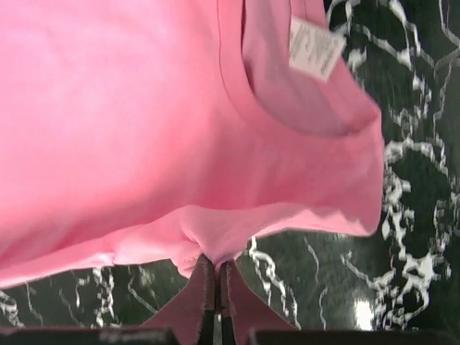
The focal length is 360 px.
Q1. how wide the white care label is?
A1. 3.7 cm

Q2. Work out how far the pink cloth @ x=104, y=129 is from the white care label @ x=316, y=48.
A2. 18.8 cm

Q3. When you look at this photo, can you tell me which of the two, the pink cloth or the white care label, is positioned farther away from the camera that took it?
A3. the pink cloth

